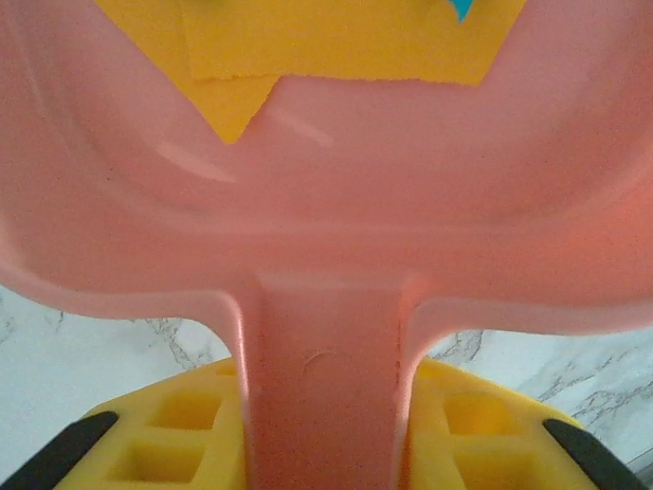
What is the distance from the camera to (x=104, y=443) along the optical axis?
6.4cm

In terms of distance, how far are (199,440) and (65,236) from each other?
4.3cm

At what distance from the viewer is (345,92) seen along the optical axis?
79 millimetres

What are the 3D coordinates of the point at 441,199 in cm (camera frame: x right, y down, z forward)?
(2.3, -0.9, 8.4)

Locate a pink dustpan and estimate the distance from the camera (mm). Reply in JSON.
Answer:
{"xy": [328, 203], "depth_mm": 86}

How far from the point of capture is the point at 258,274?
0.070m

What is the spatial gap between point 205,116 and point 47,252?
0.037 metres

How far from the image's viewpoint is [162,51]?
3.04 inches

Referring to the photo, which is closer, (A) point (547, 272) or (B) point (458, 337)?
(A) point (547, 272)

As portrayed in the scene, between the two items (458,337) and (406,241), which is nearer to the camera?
(406,241)

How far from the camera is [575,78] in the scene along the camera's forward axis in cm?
7.7

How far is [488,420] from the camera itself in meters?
0.075

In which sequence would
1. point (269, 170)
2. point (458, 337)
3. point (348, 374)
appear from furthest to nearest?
point (458, 337) > point (269, 170) > point (348, 374)

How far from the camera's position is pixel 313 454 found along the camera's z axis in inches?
2.73

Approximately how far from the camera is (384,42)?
2.91 inches

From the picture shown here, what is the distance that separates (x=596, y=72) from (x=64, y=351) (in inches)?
6.77

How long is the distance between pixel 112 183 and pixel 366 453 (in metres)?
0.072

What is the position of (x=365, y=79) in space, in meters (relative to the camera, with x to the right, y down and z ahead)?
(0.007, -0.031, 0.078)
